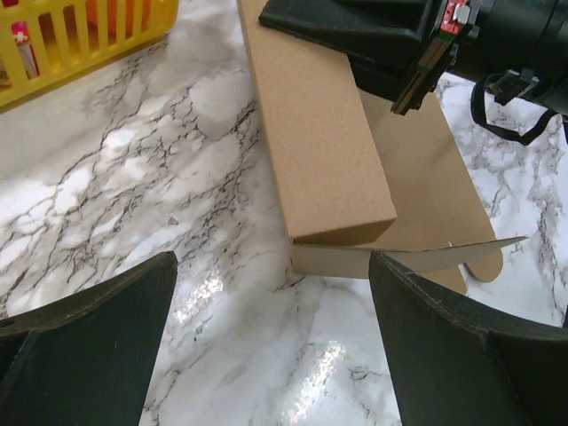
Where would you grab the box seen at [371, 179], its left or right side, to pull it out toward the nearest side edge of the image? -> Right.
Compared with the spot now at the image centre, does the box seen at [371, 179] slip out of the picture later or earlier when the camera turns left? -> Earlier.
